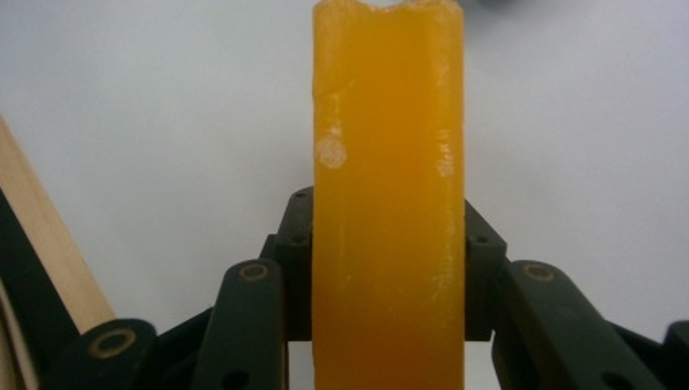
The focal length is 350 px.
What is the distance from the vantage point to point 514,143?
199 millimetres

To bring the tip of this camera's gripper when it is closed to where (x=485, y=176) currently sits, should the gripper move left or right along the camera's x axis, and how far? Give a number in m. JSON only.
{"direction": "right", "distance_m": 0.070}

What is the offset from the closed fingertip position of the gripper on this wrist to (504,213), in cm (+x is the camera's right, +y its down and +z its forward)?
(7.9, 0.4, 8.0)

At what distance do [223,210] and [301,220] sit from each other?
0.12 m

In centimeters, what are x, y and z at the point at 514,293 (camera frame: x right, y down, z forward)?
(3.3, 1.9, 6.8)

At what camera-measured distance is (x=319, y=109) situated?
7.2 cm

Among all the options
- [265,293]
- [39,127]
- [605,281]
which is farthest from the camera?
[39,127]

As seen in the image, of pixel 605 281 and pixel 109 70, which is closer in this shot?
pixel 605 281

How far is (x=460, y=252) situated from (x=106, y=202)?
20.2 centimetres

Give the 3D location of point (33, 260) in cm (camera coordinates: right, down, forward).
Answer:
(-17.1, 3.6, 19.3)

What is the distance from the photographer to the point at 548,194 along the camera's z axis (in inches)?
7.61

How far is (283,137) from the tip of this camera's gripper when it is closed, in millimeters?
108

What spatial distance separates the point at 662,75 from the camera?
204 millimetres

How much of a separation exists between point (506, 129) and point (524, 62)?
44 millimetres

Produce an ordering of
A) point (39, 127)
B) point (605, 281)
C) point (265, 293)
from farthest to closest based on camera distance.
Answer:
point (39, 127)
point (605, 281)
point (265, 293)

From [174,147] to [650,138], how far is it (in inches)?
10.66

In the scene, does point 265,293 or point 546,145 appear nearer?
point 265,293

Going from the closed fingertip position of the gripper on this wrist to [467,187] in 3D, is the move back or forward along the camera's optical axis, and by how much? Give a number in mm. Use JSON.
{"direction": "forward", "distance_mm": 83}

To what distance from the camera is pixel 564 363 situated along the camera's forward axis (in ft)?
0.16

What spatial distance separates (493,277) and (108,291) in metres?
0.20

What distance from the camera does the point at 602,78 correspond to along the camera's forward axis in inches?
8.05

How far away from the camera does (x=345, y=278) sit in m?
0.07

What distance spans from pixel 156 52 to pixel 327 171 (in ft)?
0.65

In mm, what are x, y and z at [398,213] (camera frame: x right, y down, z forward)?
(11, 4, 70)

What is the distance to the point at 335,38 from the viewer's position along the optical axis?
0.07 metres

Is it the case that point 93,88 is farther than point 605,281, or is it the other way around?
point 93,88

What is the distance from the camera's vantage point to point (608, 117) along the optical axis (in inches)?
7.88
